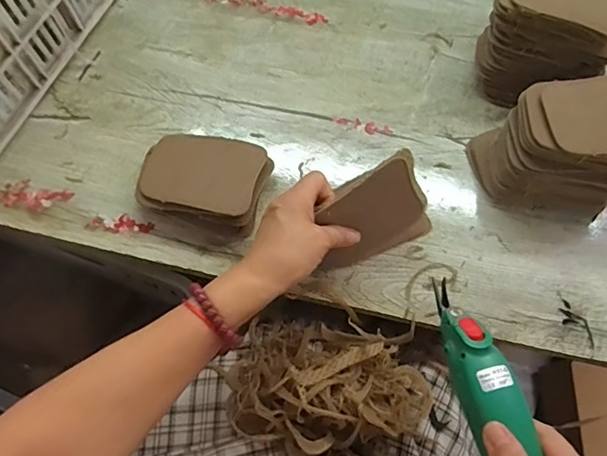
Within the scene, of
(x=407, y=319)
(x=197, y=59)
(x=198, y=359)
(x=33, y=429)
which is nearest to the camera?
(x=33, y=429)

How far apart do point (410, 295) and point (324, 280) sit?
0.088 metres

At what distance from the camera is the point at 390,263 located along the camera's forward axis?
480 millimetres

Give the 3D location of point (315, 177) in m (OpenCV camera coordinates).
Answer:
(0.014, -0.044, 0.430)

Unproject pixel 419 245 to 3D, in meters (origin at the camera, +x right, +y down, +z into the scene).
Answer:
(0.123, 0.020, 0.486)

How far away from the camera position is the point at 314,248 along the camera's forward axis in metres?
0.391

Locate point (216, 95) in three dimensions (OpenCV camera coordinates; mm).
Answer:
(-99, -155, 593)

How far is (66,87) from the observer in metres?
0.612

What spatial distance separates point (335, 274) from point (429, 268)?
95 millimetres

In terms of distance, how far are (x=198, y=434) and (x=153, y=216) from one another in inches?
8.74

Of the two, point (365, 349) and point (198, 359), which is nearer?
point (198, 359)

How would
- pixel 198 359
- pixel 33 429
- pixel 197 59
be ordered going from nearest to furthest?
pixel 33 429, pixel 198 359, pixel 197 59

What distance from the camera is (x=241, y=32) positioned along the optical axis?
2.105ft

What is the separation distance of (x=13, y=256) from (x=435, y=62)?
0.706 metres

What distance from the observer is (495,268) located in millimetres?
472

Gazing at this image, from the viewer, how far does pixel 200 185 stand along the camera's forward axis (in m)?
0.487

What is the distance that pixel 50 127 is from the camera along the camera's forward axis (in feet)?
1.919

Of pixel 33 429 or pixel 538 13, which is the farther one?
pixel 538 13

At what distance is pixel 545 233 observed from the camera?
488 millimetres

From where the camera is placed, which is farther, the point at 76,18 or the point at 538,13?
the point at 76,18

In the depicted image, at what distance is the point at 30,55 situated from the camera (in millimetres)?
576

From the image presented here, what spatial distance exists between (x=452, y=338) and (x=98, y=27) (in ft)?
1.905

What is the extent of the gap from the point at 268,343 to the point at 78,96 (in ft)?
1.231
